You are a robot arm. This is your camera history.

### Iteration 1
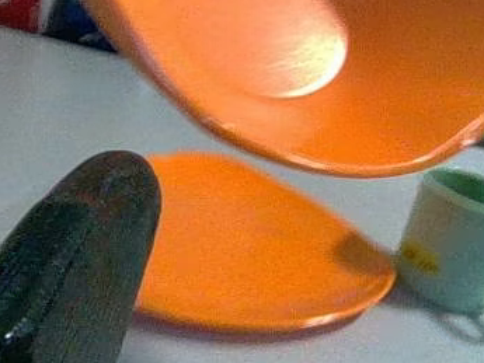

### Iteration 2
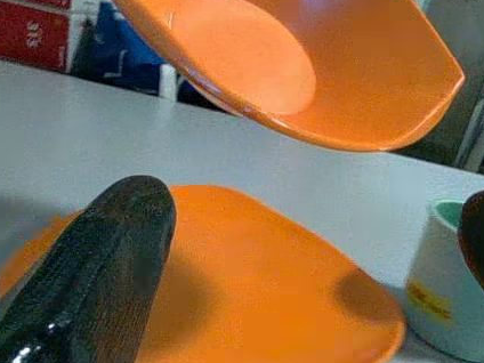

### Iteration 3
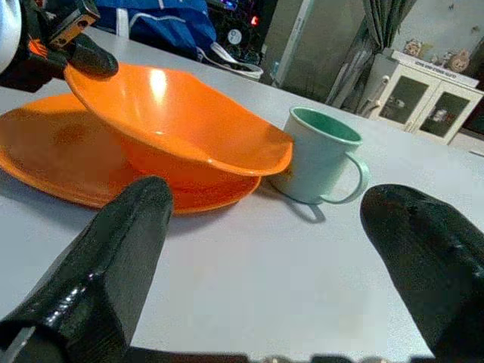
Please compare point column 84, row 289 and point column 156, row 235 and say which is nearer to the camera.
point column 84, row 289

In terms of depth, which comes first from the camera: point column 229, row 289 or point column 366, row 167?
point column 229, row 289

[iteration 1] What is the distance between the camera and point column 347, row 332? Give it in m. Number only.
0.317

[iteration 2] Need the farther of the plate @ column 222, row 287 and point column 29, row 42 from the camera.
point column 29, row 42

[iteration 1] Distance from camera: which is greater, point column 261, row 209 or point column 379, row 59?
point column 261, row 209

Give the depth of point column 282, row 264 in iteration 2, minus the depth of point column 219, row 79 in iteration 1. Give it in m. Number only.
0.111

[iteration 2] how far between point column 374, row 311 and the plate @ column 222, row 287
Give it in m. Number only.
0.094

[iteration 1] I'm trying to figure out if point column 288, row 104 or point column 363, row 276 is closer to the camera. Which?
point column 288, row 104

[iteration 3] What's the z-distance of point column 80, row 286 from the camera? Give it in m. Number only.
0.055

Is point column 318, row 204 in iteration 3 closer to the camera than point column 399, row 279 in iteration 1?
yes

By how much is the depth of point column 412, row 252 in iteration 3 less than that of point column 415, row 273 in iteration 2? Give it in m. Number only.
0.215

